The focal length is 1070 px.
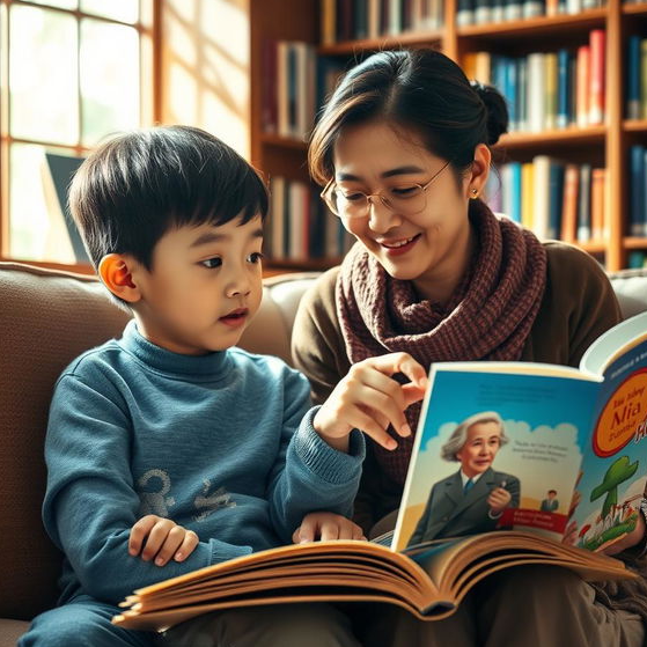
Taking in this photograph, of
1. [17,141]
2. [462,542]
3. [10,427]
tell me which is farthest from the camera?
[17,141]

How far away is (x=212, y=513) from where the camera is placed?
125cm

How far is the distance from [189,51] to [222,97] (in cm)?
21

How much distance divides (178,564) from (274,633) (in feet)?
0.57

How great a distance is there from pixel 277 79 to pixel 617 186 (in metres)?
1.19

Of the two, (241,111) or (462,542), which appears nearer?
(462,542)

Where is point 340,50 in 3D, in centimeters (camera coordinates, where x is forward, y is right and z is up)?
(382, 6, 97)

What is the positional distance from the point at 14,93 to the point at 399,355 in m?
2.52

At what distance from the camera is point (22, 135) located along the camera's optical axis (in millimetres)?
3282

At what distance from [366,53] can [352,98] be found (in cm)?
236

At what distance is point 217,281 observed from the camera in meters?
1.30

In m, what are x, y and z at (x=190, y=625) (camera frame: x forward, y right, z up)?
(1.05, -0.13, -0.30)

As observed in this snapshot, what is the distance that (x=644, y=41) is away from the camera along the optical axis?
336 cm

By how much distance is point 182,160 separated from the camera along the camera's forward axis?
133 cm

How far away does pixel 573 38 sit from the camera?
3.62m

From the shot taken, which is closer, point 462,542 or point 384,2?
point 462,542

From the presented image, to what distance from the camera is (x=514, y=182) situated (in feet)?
11.8

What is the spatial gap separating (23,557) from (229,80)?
8.39ft

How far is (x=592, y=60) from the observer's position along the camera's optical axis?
135 inches

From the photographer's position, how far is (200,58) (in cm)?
363

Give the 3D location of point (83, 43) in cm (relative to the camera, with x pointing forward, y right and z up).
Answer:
(345, -78, 91)

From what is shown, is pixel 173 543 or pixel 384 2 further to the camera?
pixel 384 2

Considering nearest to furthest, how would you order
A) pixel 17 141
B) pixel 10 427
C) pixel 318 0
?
1. pixel 10 427
2. pixel 17 141
3. pixel 318 0
